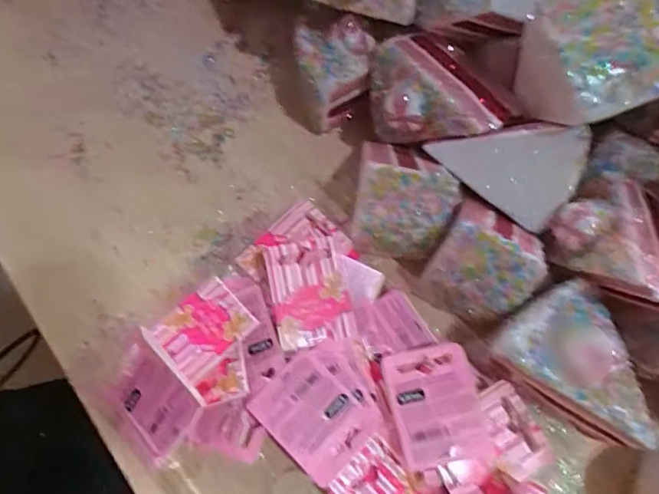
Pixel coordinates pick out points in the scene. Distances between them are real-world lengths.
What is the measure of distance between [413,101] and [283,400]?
0.183 meters

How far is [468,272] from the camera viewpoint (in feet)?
0.840

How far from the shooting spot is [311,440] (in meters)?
0.244

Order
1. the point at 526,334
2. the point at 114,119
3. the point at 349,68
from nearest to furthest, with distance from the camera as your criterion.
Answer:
1. the point at 526,334
2. the point at 349,68
3. the point at 114,119

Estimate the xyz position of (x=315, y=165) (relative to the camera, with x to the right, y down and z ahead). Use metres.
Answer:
(-0.010, -0.058, 0.328)

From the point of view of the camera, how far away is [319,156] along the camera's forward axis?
1.084ft

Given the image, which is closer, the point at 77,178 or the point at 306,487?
the point at 306,487

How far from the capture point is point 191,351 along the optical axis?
252 mm

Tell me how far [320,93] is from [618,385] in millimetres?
234

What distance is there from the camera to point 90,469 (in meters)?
0.324

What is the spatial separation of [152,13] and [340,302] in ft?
0.939

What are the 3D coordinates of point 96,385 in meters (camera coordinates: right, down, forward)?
(-0.133, 0.079, 0.265)

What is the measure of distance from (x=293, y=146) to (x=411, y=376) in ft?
0.585

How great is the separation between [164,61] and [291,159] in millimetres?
129

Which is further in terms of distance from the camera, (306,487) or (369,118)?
(369,118)

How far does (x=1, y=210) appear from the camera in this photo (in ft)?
1.006

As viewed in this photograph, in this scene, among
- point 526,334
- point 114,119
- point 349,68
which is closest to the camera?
point 526,334

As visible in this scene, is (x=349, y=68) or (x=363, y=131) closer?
(x=349, y=68)

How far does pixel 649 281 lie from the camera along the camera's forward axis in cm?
21.5

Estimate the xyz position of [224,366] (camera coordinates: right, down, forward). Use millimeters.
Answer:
(-57, 64, 249)

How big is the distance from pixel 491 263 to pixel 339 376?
10.2cm

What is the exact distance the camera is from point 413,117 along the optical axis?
27.4 centimetres

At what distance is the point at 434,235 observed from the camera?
0.899ft
